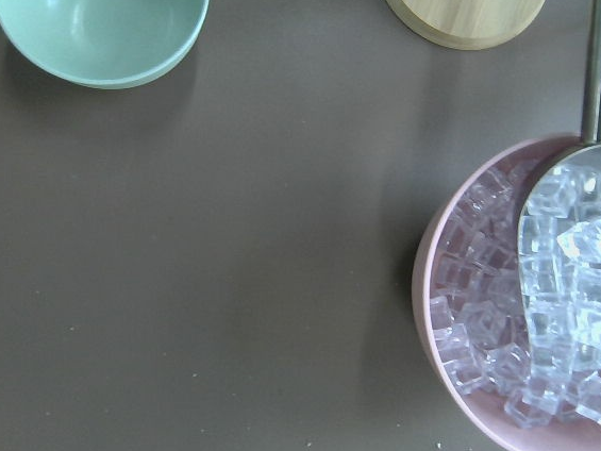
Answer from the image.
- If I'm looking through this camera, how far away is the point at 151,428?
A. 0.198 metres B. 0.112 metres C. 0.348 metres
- C.
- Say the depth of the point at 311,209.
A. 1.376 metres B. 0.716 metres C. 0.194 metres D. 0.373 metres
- D.
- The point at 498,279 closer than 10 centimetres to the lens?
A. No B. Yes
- A.
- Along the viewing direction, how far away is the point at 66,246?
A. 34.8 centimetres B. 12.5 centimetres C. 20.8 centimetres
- A.
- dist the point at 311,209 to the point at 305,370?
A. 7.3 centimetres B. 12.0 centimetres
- B.
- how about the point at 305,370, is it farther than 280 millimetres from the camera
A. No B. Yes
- B.
